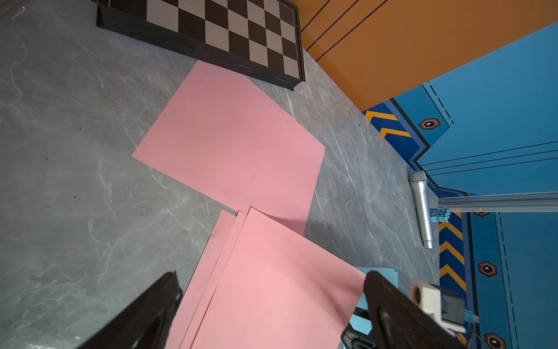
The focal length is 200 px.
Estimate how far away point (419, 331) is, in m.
0.066
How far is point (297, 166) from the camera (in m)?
0.390
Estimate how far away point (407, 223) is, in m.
0.609
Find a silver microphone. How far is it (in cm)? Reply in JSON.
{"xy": [417, 178], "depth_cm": 63.4}
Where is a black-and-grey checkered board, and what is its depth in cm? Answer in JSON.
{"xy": [250, 28], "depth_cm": 32.8}
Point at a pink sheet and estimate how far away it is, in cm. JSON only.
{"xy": [223, 226], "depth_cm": 29.0}
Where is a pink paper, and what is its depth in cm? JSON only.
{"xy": [223, 140], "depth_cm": 31.2}
